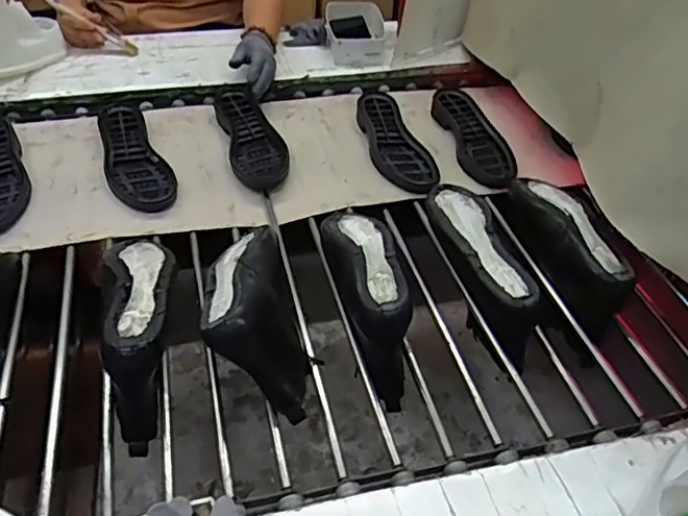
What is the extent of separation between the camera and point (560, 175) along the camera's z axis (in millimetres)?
1007

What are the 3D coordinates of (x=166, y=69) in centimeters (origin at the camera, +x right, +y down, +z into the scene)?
(-35.1, -37.3, 116.8)

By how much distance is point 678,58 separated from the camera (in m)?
0.689

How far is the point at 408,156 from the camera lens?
1012 mm

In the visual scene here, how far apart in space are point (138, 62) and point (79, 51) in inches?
5.51

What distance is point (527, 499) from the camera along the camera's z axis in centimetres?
55.7

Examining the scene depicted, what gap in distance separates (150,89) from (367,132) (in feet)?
1.415

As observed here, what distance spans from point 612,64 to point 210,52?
0.756 metres

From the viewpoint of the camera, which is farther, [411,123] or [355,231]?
[411,123]

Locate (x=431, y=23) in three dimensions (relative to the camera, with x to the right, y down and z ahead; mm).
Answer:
(183, -493, 1234)

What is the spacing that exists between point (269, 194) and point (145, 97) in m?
0.365

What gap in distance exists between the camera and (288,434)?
80.7 cm

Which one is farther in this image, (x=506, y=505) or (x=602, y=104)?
(x=602, y=104)

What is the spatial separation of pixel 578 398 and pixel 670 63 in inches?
16.52

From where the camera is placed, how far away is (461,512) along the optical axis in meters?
0.546

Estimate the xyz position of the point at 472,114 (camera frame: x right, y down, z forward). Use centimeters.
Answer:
(24.0, -26.8, 109.1)

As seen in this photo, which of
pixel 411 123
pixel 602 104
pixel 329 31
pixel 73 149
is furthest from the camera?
pixel 329 31

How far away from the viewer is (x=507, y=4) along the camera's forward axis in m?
1.079

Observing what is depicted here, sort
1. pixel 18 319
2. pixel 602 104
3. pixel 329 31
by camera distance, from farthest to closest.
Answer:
pixel 329 31 > pixel 602 104 > pixel 18 319

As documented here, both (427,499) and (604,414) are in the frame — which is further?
(604,414)

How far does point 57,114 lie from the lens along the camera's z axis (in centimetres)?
110.0

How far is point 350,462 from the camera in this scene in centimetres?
79.2

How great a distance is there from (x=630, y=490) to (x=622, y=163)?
0.485m
